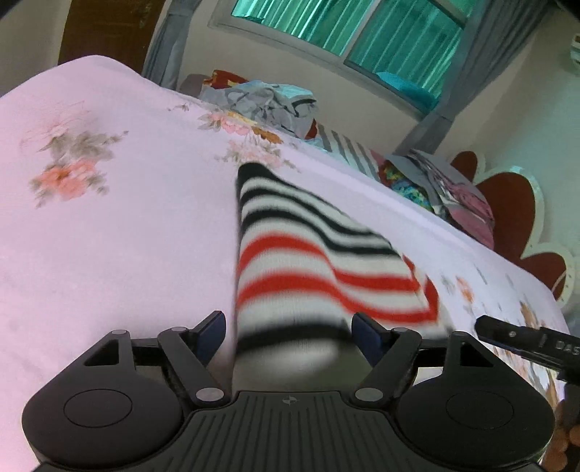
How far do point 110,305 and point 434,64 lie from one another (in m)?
2.226

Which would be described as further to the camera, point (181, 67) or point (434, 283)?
point (181, 67)

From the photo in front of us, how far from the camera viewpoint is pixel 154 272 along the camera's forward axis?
0.621ft

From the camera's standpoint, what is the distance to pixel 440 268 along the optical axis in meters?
0.433

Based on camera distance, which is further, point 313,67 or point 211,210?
point 313,67

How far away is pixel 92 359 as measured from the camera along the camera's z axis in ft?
0.223

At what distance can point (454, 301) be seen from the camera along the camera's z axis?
0.383 metres

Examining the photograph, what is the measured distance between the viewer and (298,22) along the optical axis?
1256 millimetres

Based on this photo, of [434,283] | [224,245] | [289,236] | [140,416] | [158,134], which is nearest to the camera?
[140,416]

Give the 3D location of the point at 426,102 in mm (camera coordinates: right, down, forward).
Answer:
(1003, -1111, 1617)

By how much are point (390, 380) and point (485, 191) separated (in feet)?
6.322

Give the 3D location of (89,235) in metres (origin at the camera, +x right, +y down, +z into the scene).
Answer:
(-0.165, -0.013, 0.175)

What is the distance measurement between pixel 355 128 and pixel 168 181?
1.706 metres

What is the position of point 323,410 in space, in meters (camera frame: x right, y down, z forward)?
(0.007, 0.037, 0.055)

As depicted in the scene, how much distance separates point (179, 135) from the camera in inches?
12.55

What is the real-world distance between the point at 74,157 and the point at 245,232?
0.211 meters

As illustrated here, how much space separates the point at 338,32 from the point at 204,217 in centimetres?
176.6

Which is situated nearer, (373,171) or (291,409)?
(291,409)

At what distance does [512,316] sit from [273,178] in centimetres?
63.9

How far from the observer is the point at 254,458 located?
0.040m

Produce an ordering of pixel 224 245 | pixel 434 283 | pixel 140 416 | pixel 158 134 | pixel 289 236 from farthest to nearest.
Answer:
pixel 434 283, pixel 158 134, pixel 224 245, pixel 289 236, pixel 140 416

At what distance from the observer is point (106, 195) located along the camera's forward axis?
0.678ft

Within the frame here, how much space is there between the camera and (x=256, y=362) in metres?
0.139
